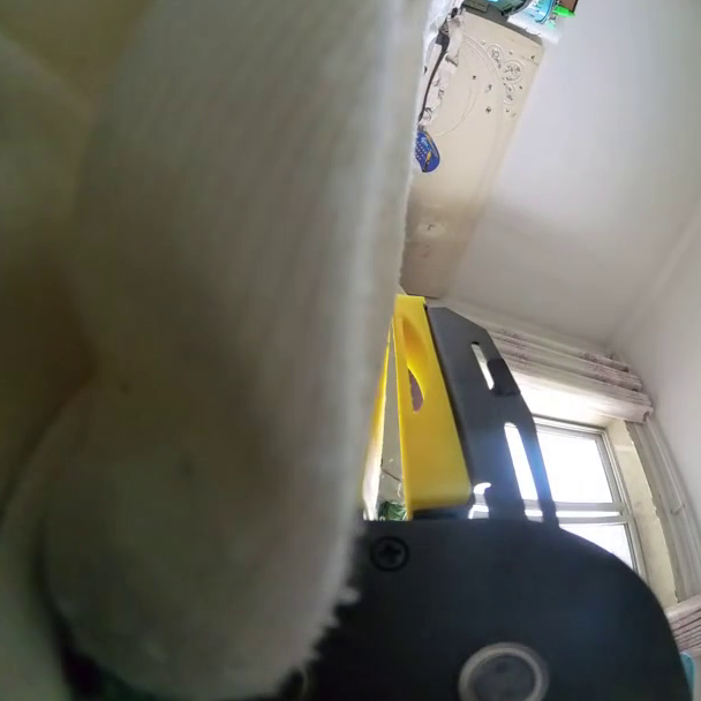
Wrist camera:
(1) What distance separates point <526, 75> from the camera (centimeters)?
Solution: 187 cm
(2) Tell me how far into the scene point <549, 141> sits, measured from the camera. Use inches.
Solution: 86 in
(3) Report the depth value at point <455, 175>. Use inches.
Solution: 100 in
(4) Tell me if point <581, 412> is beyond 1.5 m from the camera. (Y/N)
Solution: Y
